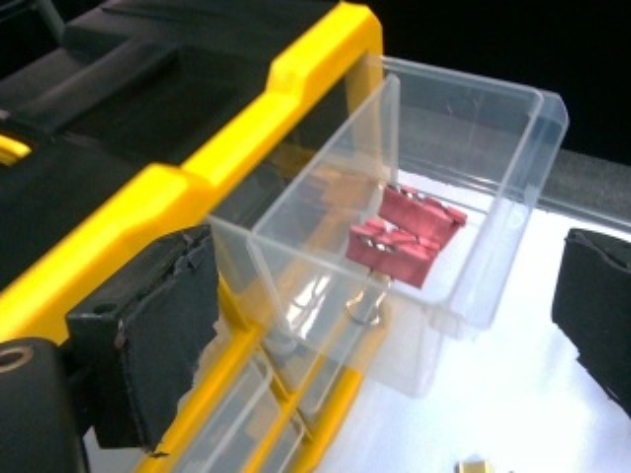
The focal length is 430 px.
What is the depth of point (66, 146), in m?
0.146
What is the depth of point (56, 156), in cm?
14.3
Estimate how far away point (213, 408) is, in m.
0.194
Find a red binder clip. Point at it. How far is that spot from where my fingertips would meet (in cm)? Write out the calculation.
Where the fingertips would meet: at (383, 265), depth ≈ 11.4 cm
Red binder clip: at (413, 211), depth ≈ 22.4 cm
Forward = object depth − fingertip depth = 22.4 − 11.4 = 11.0 cm
Right of the fingertips ≈ 2.5 cm
Down from the fingertips ≈ -2.1 cm
Total distance = √(forward² + right² + down²) = √(11.0² + 2.5² + (-2.1)²) = 11.5 cm
